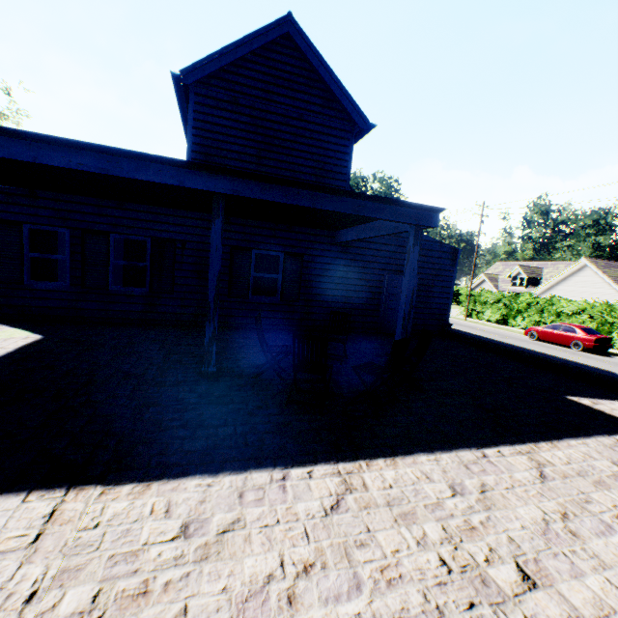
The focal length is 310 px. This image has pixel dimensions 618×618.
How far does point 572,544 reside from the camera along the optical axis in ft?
8.36

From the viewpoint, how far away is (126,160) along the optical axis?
440 cm

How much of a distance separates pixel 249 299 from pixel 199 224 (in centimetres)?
278

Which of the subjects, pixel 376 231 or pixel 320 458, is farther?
pixel 376 231

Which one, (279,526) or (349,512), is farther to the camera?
(349,512)

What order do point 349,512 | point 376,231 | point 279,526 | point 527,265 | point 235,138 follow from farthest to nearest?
1. point 527,265
2. point 235,138
3. point 376,231
4. point 349,512
5. point 279,526

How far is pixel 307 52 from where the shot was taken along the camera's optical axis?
916cm

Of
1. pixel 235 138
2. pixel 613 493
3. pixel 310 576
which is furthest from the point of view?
pixel 235 138

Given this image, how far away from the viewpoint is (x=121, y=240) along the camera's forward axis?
1758 centimetres

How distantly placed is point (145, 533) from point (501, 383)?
23.0 ft

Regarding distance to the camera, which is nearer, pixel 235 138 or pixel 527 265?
pixel 235 138

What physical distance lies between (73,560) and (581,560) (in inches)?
145

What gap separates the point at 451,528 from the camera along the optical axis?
2590mm

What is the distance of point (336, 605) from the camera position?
190cm

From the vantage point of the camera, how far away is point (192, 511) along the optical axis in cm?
252

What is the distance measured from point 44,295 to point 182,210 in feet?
14.5

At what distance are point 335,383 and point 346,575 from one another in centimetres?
370

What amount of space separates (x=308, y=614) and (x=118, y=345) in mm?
6670

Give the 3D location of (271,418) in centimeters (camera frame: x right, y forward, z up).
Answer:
(-50, 420, -149)

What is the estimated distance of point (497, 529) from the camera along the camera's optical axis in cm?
263

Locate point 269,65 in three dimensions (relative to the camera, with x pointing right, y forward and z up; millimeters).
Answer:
(-1189, 9391, 7410)

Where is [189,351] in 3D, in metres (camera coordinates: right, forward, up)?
(-2.69, 6.98, -0.95)

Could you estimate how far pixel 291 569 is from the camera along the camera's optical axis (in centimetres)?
211
